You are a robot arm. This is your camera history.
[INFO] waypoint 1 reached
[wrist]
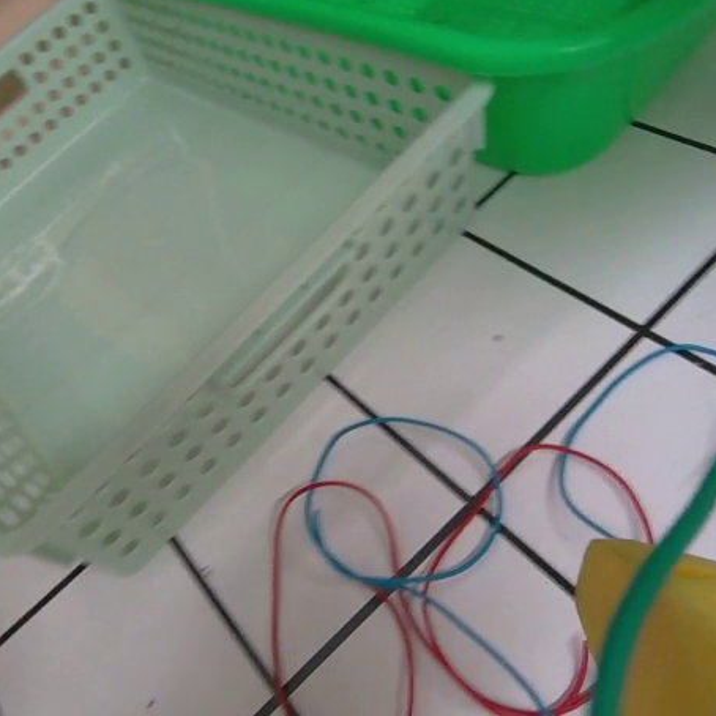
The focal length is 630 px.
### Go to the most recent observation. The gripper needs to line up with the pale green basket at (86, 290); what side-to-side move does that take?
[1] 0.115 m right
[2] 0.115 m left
2

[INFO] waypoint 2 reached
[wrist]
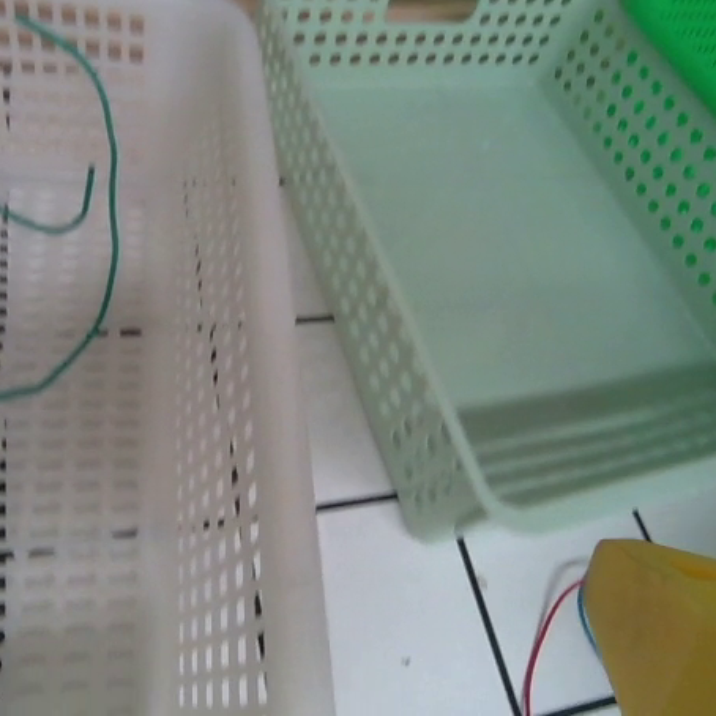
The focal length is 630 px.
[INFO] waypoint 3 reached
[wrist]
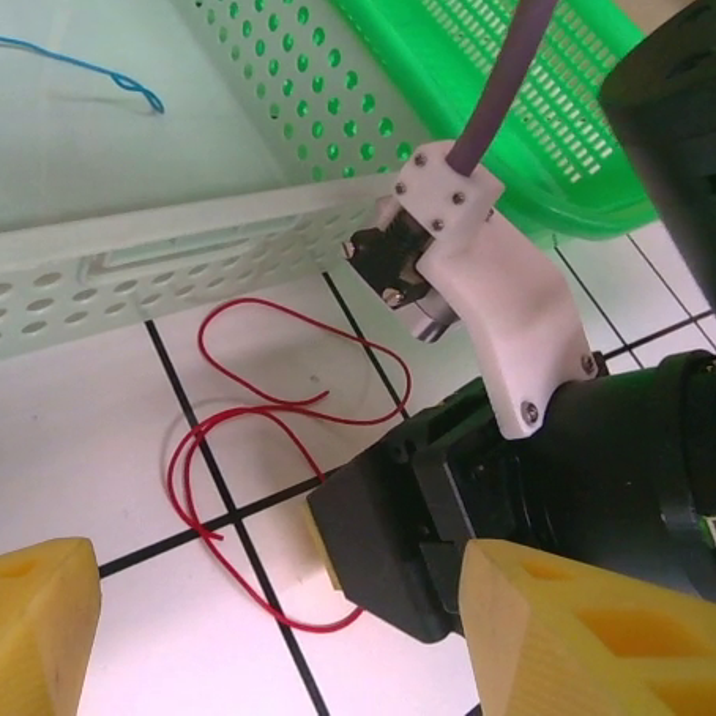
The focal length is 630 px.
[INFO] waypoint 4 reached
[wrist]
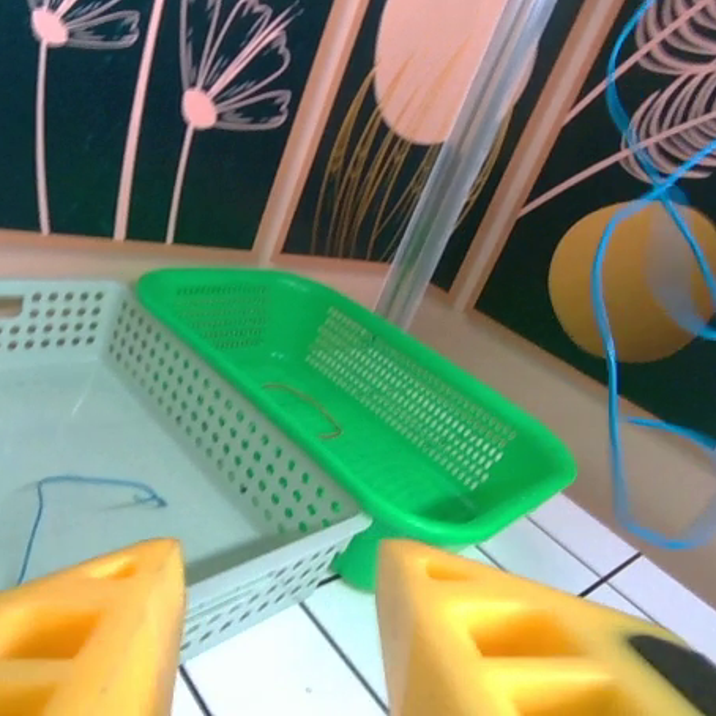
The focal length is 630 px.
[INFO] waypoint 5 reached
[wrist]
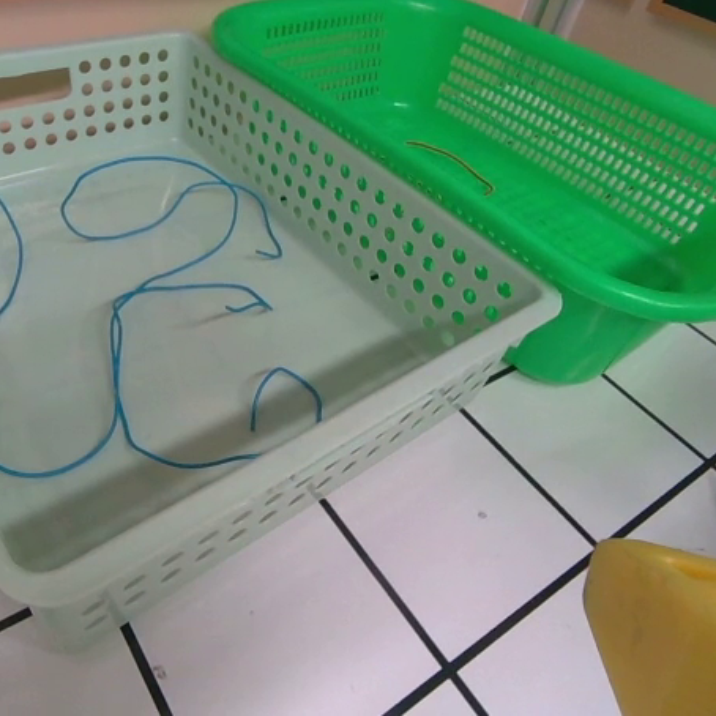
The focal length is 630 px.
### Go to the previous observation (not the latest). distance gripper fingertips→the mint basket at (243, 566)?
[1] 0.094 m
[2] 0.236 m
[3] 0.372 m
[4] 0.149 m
2

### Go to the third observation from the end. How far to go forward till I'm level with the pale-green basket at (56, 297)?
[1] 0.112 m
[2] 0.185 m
1

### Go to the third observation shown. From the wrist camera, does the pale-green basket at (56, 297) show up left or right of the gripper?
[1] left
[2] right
1

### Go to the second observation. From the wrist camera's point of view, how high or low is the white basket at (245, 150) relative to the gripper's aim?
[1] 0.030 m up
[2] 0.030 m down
1

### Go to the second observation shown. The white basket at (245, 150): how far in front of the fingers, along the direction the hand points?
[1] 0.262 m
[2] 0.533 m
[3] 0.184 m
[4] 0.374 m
3

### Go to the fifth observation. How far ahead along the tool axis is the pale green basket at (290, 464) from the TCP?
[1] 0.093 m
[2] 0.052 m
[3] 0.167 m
1

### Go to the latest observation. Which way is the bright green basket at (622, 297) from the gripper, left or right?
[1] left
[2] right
2

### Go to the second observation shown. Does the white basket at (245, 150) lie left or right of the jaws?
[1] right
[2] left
2

